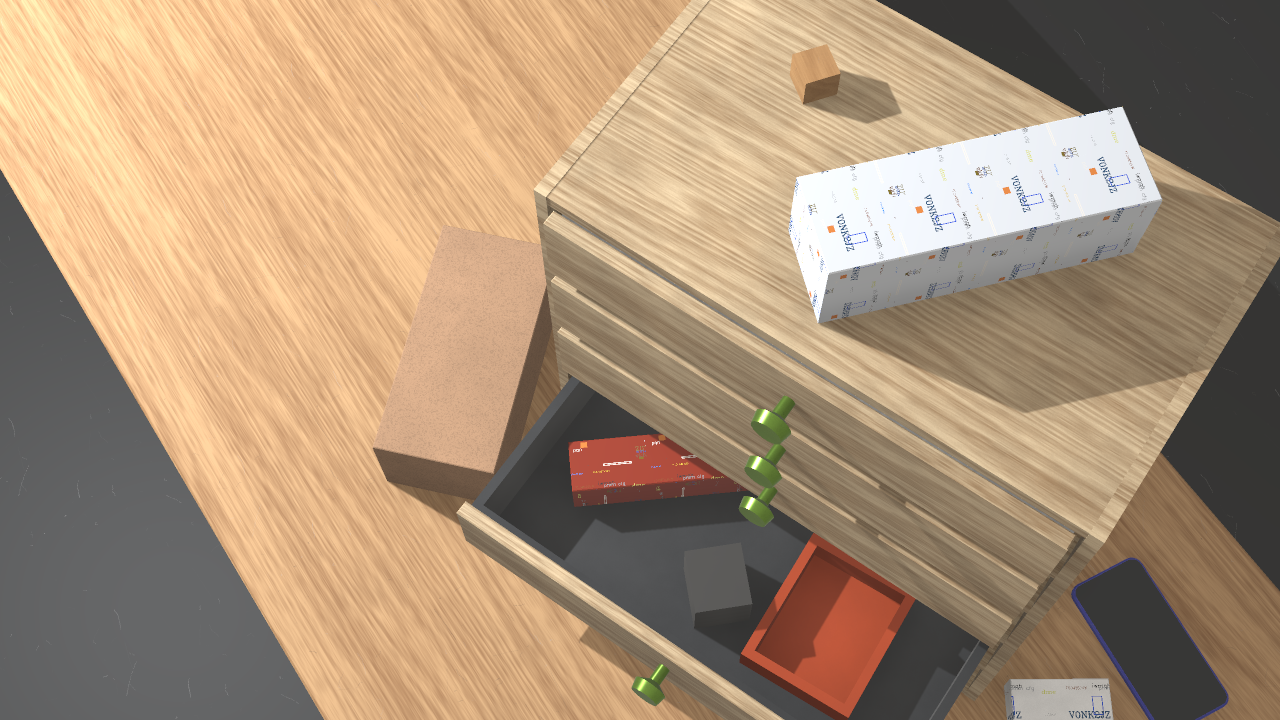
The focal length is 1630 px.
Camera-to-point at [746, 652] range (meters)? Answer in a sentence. The camera is 1.28 meters from the point at [746, 652].
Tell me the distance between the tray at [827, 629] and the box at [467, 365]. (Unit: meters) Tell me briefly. 0.39 meters
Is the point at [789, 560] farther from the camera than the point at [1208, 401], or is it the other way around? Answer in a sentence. The point at [1208, 401] sits farther back.
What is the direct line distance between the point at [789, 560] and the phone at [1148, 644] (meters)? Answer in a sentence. It comes to 0.33 meters.
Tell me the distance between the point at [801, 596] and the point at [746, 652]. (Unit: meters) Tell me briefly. About 0.07 meters apart.
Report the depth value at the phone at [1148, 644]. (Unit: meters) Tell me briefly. Looks like 1.40 meters.
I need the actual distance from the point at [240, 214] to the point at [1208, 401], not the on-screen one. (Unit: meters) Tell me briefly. Looks like 1.51 meters.
